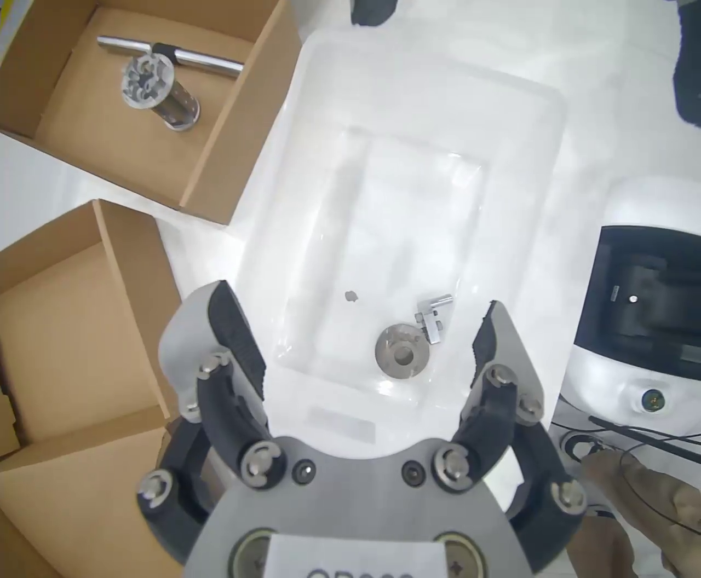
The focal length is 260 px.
Is point [619, 218] more distant from the camera than 100 centimeters?
[A] No
[B] Yes
A
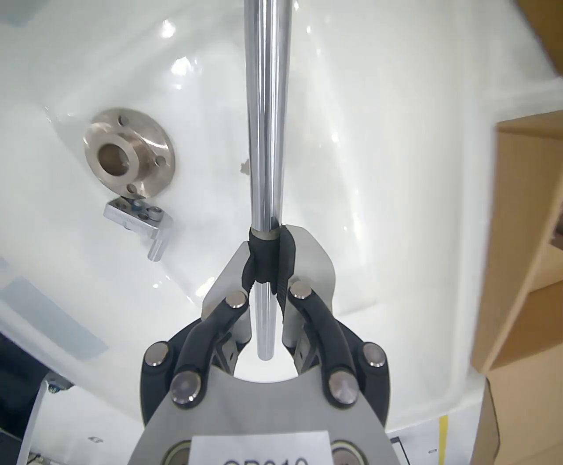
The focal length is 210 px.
Is the round flange near [129, 152] more distant from the camera than 6 centimeters?
[A] No
[B] Yes
B
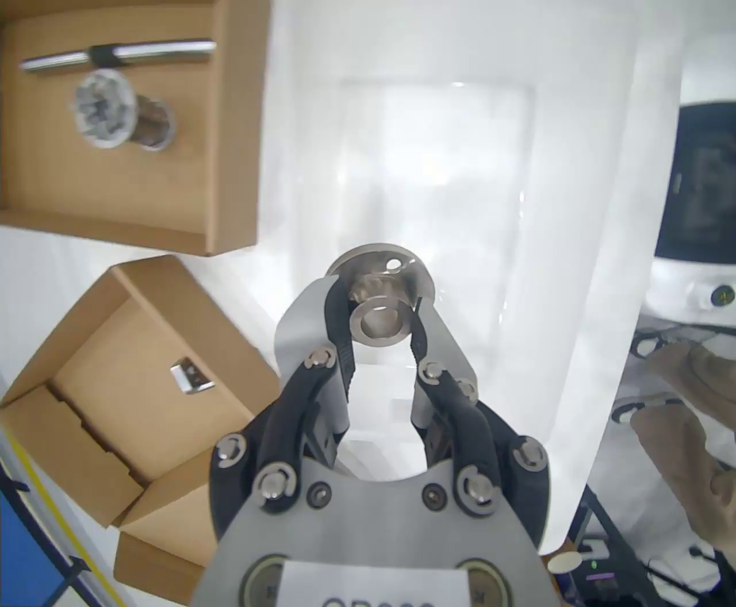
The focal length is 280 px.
Is the flanged gear near [378, 325] more distant from the camera than 30 centimeters?
[A] Yes
[B] No
B
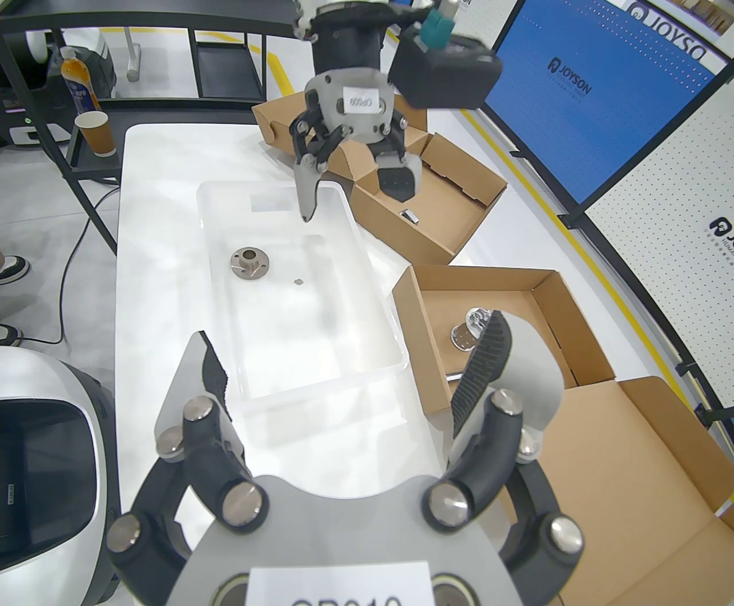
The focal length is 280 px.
Is the white table near [156, 171] more distant from the camera than 30 centimeters?
[A] No
[B] Yes
B
